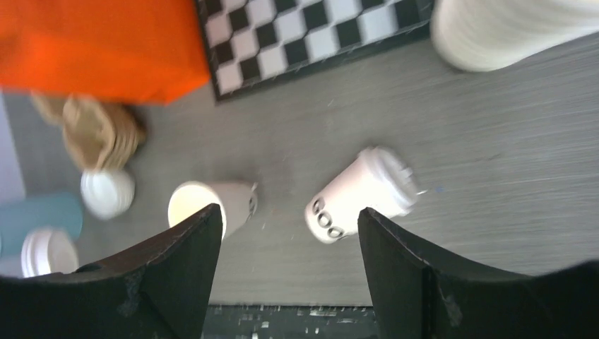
Please report the distance between the fingertips and the white lid at x=49, y=252.
(A) 85 mm
(B) 181 mm
(C) 816 mm
(D) 384 mm

(D)

